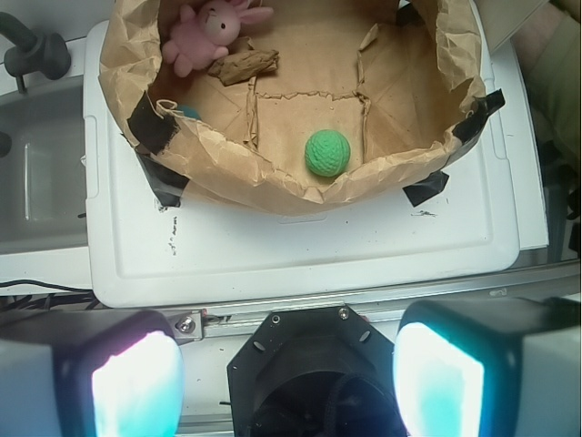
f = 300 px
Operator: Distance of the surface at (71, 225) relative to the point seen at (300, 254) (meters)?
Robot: 0.236 m.
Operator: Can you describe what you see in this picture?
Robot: I see an open brown paper bag held with black tape on a white surface, with a pink stuffed bunny and a green ball inside, a grey sink to the left, and my gripper's two glowing fingers at the bottom.
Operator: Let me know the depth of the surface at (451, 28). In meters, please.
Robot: 0.189 m.
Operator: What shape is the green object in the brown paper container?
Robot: It is round, like a ball.
